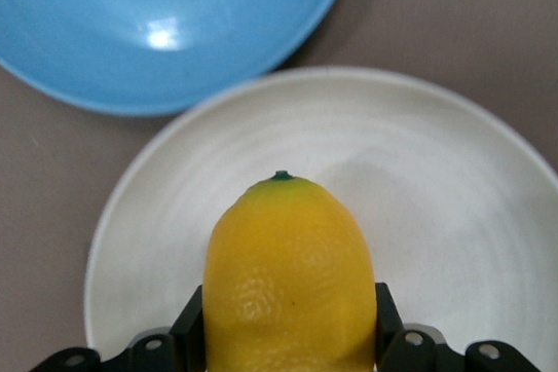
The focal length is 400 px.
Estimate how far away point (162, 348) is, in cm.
11.0
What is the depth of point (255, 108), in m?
0.166
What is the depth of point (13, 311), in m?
0.221
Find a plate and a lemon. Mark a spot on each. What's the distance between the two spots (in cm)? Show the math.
Plate: pixel (479, 238), depth ≈ 17.5 cm
Lemon: pixel (290, 293), depth ≈ 11.5 cm
Gap across the image ≈ 7.9 cm
Depth gap = 17.5 − 11.5 = 6.0 cm
Total distance = √(gap across the image² + depth gap²) = √(7.9² + 6.0²) = 9.9 cm
